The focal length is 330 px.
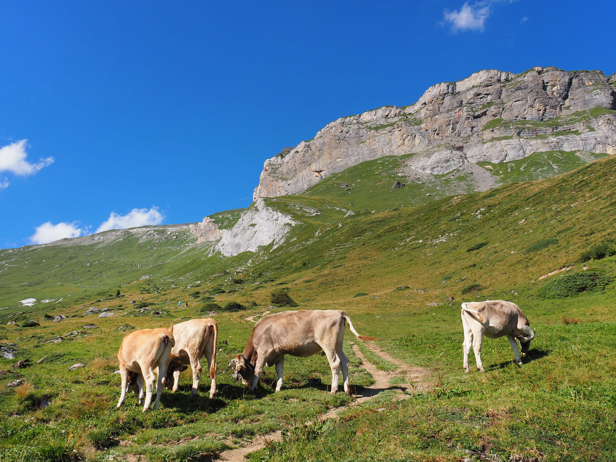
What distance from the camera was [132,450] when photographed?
303 inches

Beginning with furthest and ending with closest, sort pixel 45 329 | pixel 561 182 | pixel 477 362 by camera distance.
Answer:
pixel 561 182 → pixel 45 329 → pixel 477 362

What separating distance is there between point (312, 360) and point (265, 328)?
6.63 m

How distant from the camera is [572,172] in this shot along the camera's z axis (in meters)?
66.8

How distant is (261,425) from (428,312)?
3141cm

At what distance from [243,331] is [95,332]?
1815cm

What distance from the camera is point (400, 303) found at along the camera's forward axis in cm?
4352

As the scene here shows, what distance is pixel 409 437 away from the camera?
20.3ft

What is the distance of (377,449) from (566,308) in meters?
25.2

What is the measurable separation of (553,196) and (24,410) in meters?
73.0

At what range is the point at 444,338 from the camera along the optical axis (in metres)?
21.0

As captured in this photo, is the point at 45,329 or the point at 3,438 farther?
the point at 45,329

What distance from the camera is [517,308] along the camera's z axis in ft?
43.3

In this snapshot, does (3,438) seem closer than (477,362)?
Yes

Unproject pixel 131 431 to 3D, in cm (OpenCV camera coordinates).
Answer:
(-459, 525, 891)

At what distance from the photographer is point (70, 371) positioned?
15.3m

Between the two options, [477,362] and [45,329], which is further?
[45,329]

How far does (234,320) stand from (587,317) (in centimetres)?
3361

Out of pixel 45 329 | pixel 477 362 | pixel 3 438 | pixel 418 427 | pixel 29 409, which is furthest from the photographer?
pixel 45 329

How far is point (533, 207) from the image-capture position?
195 feet

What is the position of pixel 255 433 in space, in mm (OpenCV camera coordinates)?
(-1322, 5229, 8613)

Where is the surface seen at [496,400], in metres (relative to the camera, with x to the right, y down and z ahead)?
(4.58, 4.13, 7.84)

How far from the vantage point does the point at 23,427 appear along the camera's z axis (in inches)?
348
